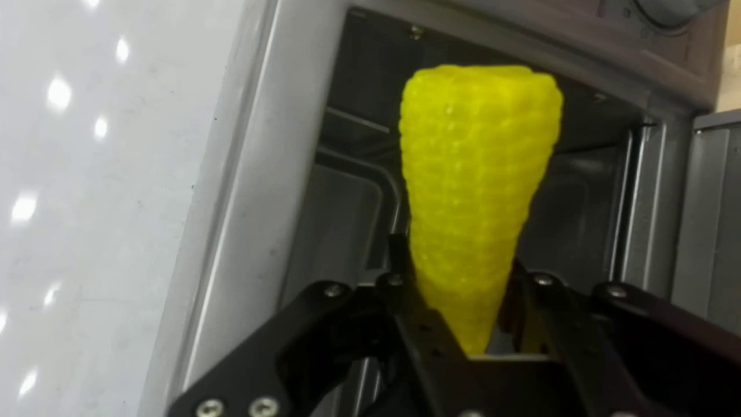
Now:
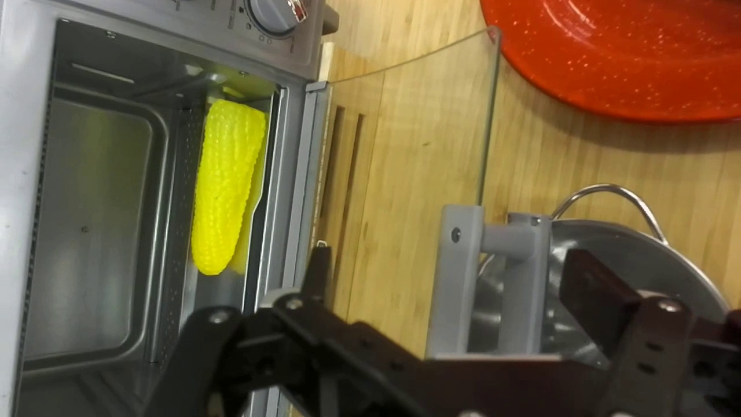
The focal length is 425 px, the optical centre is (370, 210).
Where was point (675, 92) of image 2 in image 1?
out of view
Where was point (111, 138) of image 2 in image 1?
[342, 204]
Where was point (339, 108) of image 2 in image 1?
out of view
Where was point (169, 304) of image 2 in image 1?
out of view
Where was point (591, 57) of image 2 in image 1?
out of view
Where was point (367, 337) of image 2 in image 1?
on the gripper
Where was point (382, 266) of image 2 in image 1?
out of view
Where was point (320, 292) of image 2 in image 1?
on the gripper
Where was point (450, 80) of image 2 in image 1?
out of view
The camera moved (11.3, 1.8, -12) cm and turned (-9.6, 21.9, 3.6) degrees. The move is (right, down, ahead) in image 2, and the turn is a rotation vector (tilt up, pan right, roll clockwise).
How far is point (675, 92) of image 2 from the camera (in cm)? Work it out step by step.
Same point in image 1: out of view, so can't triangulate
Depth ≈ 20.7 cm
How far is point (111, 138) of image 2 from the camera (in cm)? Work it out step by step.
Same point in image 1: (342, 204)
Lens distortion: small
Without the rotation = (342, 204) rotated by (9.6, -21.9, -3.6) degrees = (160, 134)
Shift in x = 160 - 111 = 49 px
Pixels from centre = 160 - 370 = -210 px
Depth = (focal length × move right - pixels from centre × move ahead) / shift = (425 × 11.3 - (-210) × (-12)) / 49 = (4802.5 - 2520) / 49 = 2282.5 / 49 = 46.6 cm
